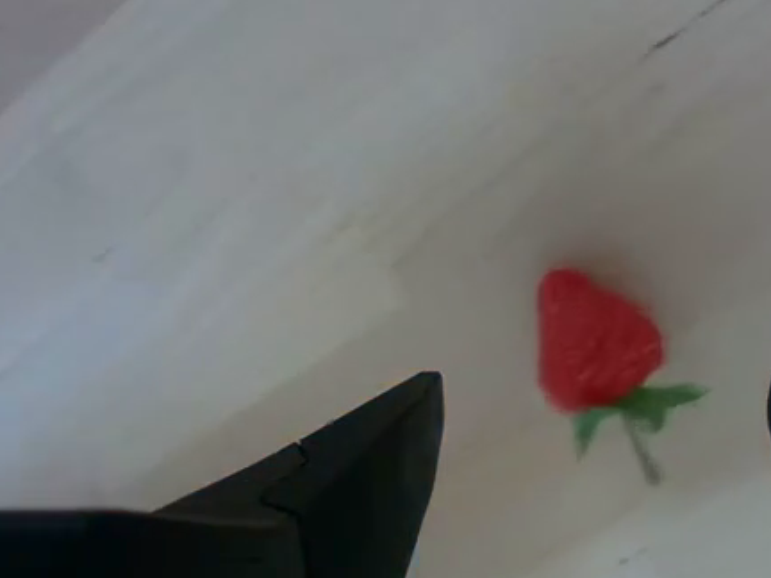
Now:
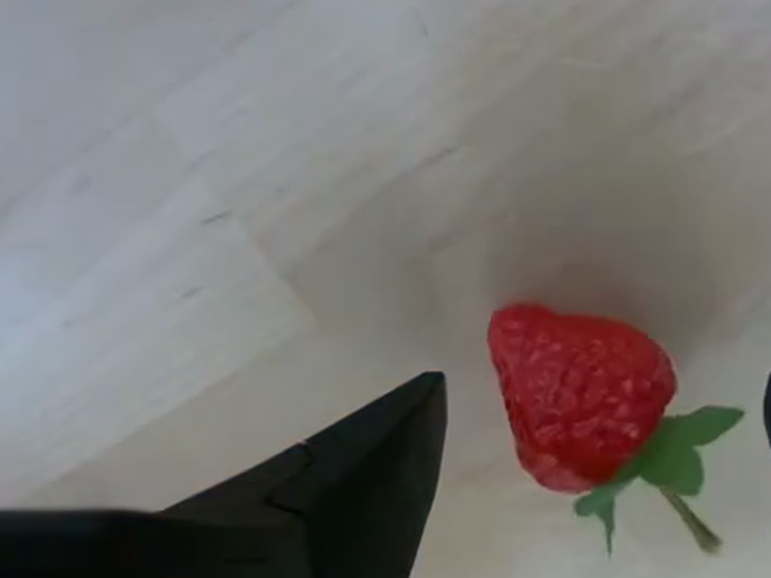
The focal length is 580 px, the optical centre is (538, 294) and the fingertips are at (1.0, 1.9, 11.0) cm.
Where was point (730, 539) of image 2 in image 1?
[673, 478]
